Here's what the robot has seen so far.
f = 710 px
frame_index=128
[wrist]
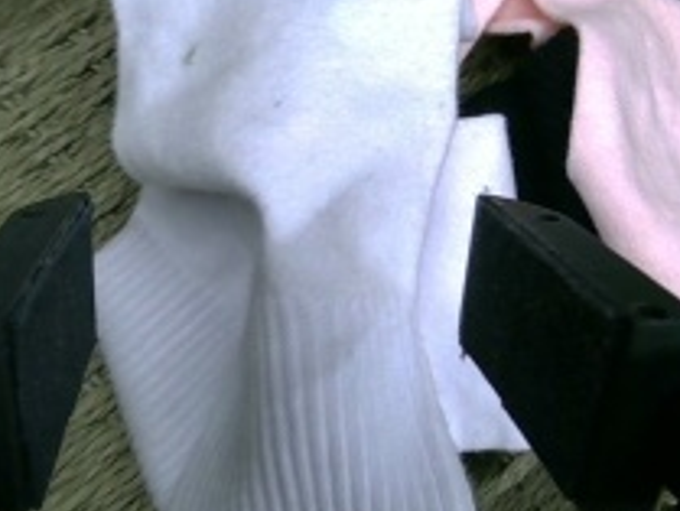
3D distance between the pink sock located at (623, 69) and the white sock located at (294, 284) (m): 0.113
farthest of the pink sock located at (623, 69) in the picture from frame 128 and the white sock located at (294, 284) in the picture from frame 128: pink sock
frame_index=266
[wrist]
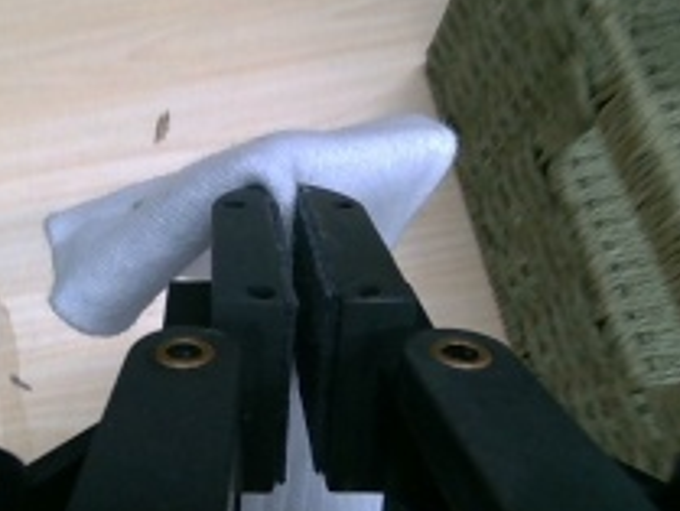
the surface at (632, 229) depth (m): 0.220
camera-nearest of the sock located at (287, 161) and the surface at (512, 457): surface at (512, 457)
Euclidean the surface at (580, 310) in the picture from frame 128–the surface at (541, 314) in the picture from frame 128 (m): 0.008
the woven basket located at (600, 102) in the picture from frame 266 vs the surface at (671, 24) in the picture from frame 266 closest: woven basket located at (600, 102) in the picture from frame 266
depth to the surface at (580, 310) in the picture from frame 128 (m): 0.084
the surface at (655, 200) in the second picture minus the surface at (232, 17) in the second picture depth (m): -0.130
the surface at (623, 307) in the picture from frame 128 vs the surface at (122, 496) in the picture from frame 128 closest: surface at (623, 307) in the picture from frame 128
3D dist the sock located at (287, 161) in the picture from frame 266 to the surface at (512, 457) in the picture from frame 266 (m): 0.083
